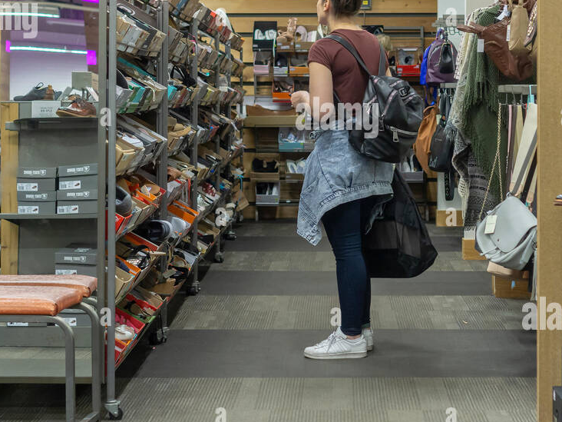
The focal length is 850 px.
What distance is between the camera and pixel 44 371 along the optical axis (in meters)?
3.20

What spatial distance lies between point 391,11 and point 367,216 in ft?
18.8

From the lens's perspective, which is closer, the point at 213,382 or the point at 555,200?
the point at 555,200

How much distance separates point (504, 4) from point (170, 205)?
6.87 ft

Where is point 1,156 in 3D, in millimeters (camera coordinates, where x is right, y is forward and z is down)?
(-1058, 3308, -209)

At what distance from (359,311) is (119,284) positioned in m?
1.04

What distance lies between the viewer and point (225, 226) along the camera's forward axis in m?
6.69

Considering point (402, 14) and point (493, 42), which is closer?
point (493, 42)

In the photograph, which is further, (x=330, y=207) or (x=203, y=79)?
(x=203, y=79)

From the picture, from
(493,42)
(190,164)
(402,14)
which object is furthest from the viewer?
(402,14)

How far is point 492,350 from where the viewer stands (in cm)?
384

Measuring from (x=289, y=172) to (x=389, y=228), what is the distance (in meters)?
5.10

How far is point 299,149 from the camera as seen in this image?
28.1 ft

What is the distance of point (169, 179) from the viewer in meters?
4.54

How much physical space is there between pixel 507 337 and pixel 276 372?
3.89ft

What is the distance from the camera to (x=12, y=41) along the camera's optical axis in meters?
3.26

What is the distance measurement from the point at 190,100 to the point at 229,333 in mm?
1557

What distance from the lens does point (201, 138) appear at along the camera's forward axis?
5.80 metres

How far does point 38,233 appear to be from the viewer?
11.1ft

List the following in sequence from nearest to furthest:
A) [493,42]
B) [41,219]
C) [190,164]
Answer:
[41,219] < [493,42] < [190,164]

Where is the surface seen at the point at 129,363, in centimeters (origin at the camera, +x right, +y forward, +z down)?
(-65, 378, 65)

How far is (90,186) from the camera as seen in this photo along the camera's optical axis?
318 cm

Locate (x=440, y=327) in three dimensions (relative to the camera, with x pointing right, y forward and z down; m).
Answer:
(0.80, 4.31, 0.58)
